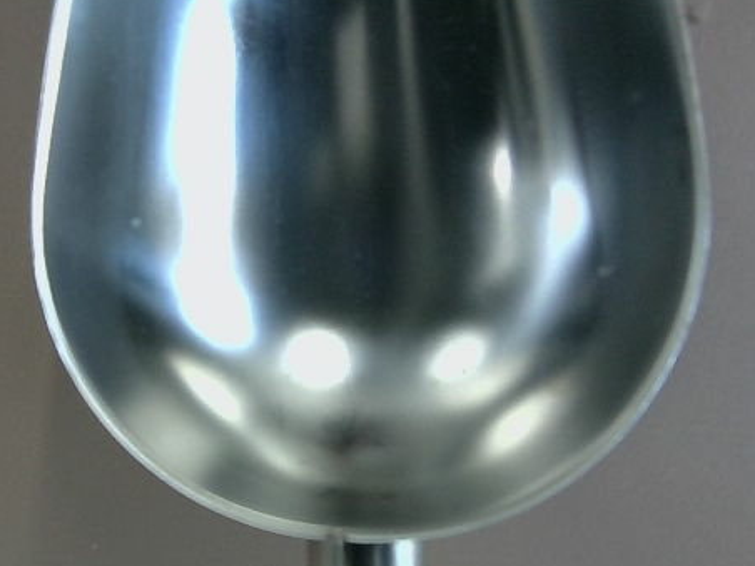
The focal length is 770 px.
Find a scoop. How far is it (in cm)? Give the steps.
Position in the image: (373, 227)
Opposite edges: (72, 377), (663, 377)
Apparent size = 663 − 72 = 591 px
True size ≈ 8.8 cm
Distance from the camera = focal length × true size / apparent size = 770 × 8.8 / 591 = 11.5 cm
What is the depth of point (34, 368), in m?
0.23
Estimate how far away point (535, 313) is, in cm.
11.8
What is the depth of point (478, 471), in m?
0.12
